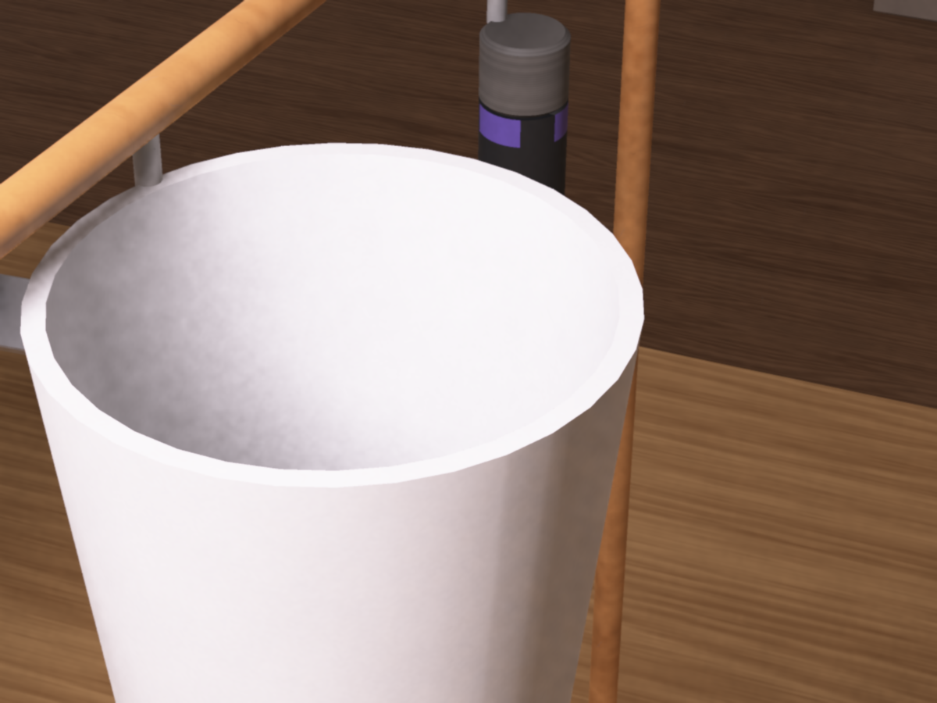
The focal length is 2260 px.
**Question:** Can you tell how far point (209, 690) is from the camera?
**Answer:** About 28.1cm

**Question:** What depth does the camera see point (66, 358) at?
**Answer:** About 29.2cm

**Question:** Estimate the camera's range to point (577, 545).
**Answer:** About 28.4cm

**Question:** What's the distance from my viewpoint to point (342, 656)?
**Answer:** About 27.2cm

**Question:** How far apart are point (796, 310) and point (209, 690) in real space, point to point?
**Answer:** About 215.1cm

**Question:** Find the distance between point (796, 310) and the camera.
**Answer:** About 239.6cm

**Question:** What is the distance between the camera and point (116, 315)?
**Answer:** About 30.7cm

